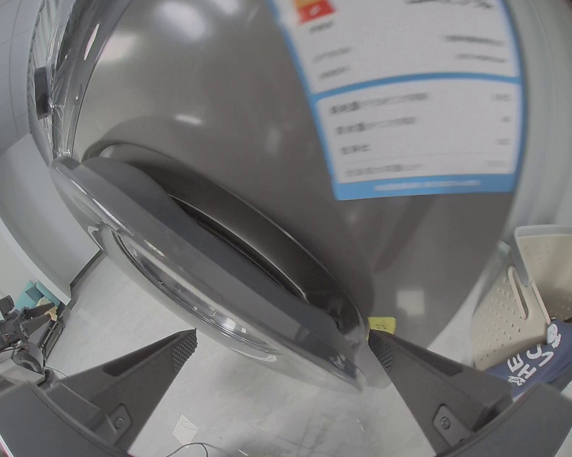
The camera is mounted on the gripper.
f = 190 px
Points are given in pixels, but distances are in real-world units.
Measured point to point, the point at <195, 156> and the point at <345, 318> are 5.7 in apart.
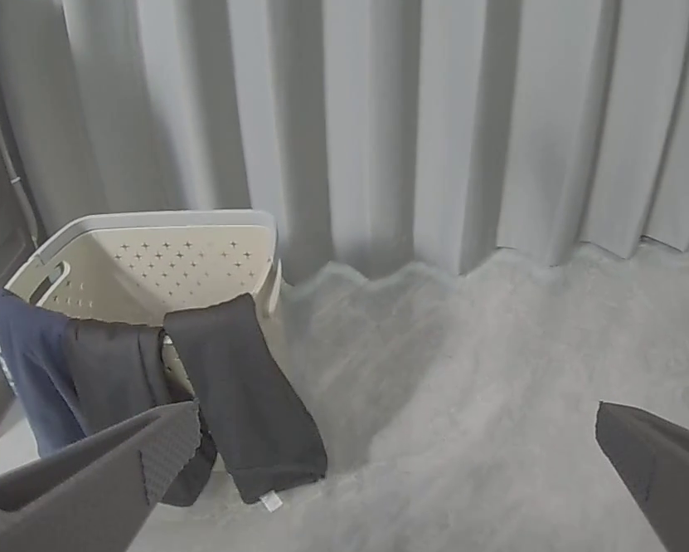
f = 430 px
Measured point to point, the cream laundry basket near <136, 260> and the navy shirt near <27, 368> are 11.2 in apart.
